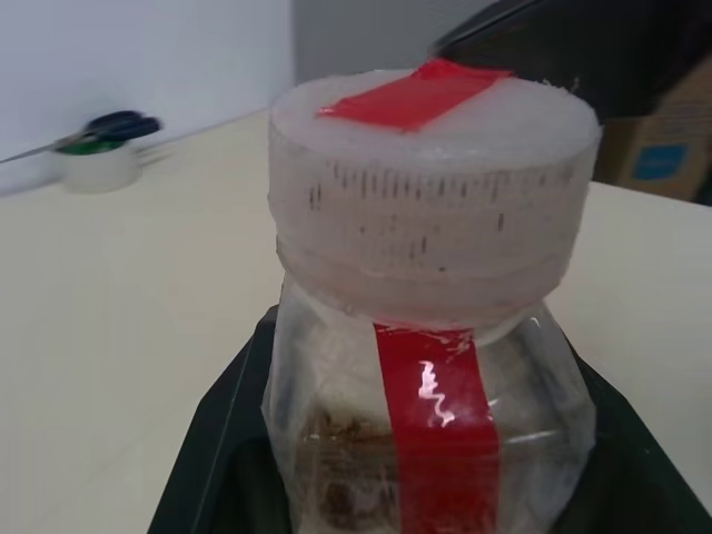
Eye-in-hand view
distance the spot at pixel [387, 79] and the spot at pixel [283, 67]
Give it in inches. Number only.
32.0

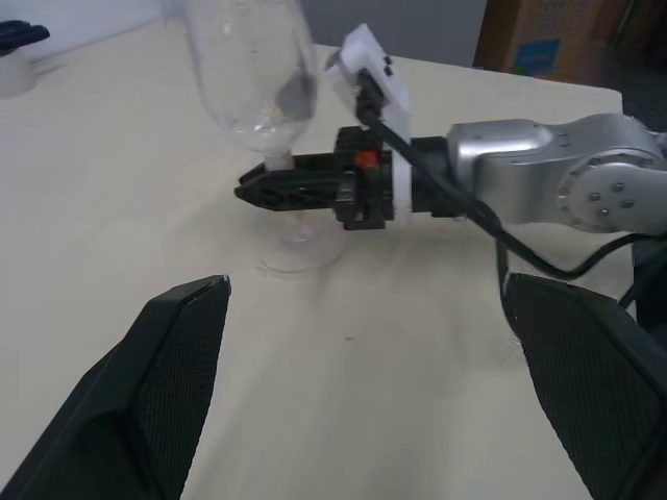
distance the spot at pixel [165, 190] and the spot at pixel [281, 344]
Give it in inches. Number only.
8.1

